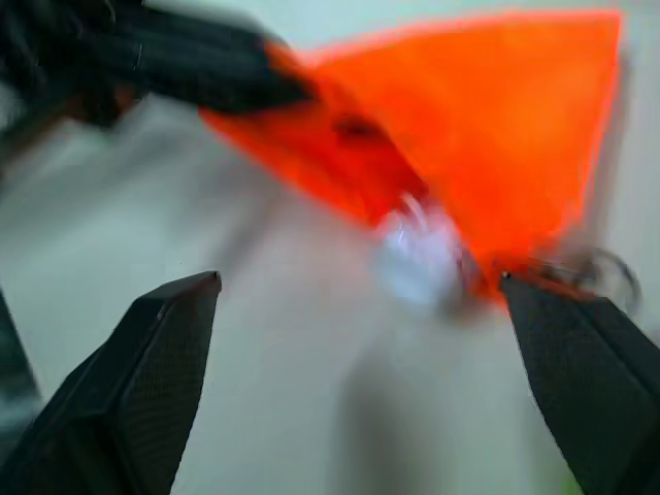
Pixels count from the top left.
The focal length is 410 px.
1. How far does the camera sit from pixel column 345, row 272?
Somewhere near 154 mm.
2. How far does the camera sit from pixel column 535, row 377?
Somewhere near 82 mm.
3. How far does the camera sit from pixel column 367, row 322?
Somewhere near 142 mm.
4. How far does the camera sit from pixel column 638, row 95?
Somewhere near 186 mm.
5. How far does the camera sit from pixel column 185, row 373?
Somewhere near 76 mm.
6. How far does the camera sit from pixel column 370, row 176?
Somewhere near 153 mm.
